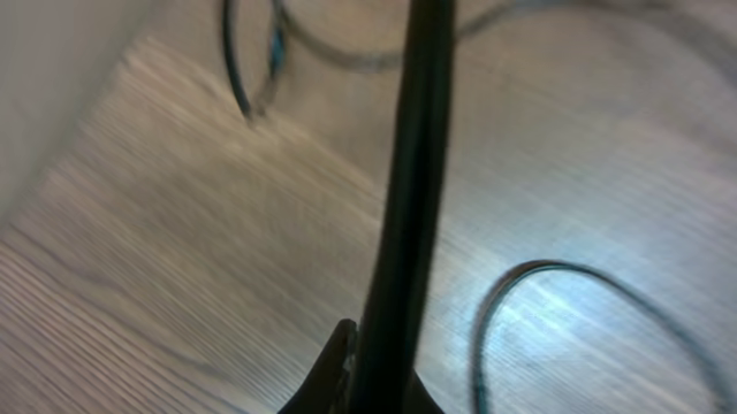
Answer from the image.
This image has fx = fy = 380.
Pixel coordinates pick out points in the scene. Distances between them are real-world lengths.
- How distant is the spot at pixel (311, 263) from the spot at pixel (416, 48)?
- ~16.5 cm.
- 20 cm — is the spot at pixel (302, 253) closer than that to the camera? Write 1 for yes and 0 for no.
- 0
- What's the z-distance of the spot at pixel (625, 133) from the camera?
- ~23.8 cm.
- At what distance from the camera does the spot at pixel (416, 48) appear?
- ~26.0 cm.
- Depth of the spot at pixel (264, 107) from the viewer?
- ~26.7 cm.
